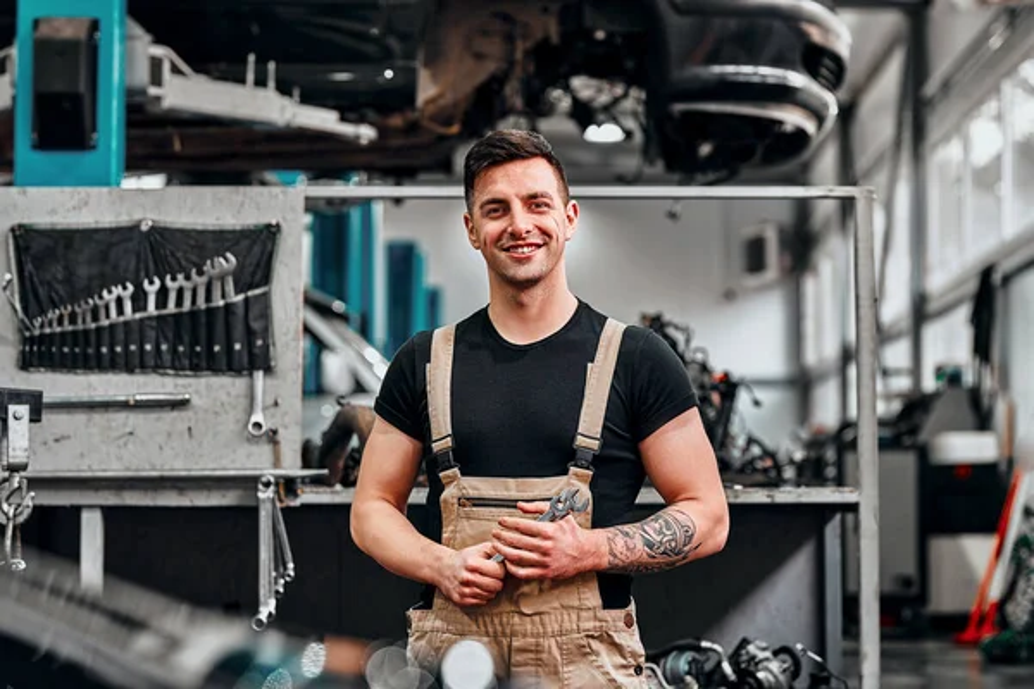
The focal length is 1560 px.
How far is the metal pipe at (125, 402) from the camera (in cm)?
379.1
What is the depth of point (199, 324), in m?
3.81
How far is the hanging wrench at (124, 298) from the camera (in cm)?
380.5
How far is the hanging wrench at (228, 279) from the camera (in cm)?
379.3
